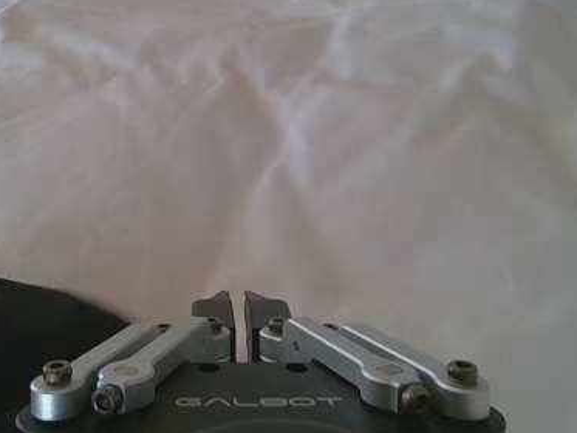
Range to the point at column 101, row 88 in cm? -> Roughly 46.4 cm.
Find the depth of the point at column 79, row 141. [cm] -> Roughly 40.4 cm.
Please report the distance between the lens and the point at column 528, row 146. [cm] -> Roughly 37.0 cm.
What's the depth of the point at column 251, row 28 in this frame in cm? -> Roughly 53.8 cm.
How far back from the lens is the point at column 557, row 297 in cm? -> Roughly 28.6 cm.
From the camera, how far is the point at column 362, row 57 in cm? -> Roughly 46.8 cm.
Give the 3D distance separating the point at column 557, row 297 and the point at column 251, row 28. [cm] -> Roughly 35.8 cm.
